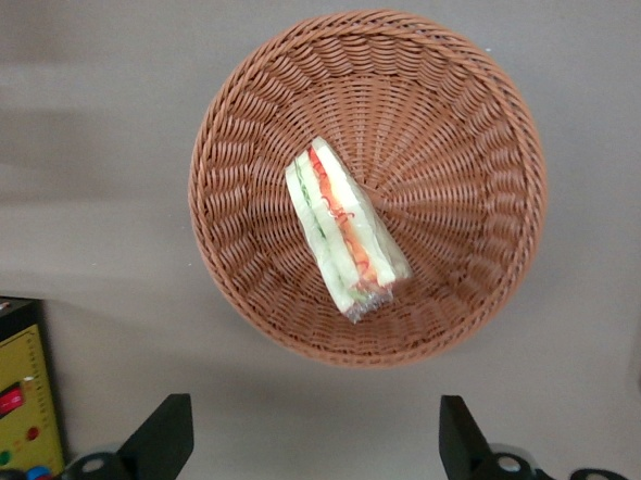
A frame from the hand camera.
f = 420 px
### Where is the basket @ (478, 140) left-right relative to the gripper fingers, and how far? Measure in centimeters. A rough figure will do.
12 centimetres to the right.

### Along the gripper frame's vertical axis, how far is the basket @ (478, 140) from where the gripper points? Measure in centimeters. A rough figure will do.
It's 13 centimetres up in the gripper's frame.

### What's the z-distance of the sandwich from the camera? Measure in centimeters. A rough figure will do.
31 centimetres.

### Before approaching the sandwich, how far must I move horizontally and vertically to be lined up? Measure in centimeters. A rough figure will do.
1 centimetre to the right and 5 centimetres up.

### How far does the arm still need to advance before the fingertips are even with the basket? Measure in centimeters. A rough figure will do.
22 centimetres.

